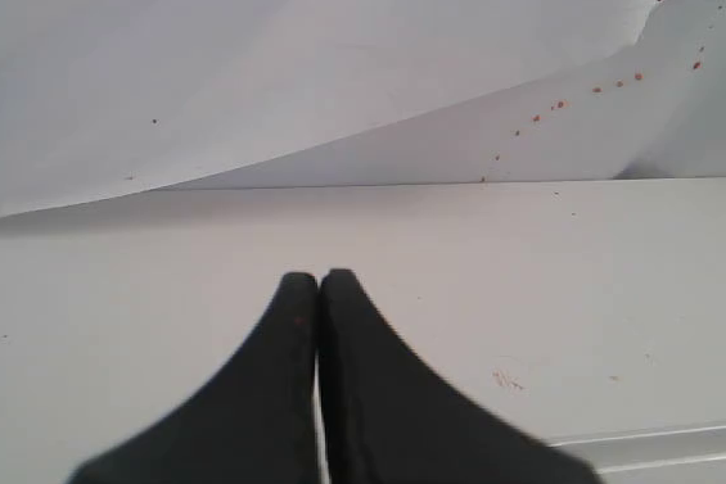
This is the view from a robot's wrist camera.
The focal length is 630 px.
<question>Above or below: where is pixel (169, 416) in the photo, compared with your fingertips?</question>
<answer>Below</answer>
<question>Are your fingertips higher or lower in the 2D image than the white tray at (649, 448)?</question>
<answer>Higher</answer>
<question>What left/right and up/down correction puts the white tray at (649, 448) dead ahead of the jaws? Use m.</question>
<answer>Right 0.20 m; down 0.21 m</answer>
